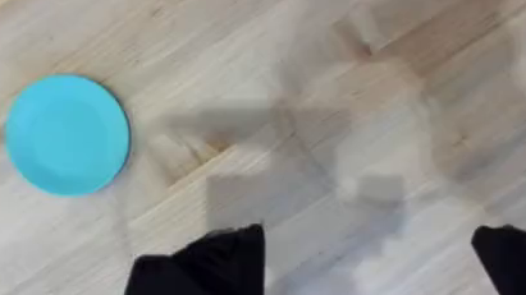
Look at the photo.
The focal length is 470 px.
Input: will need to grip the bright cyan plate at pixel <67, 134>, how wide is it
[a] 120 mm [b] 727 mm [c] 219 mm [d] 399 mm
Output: a
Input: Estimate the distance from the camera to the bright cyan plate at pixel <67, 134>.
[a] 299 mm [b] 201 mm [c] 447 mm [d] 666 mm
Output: c
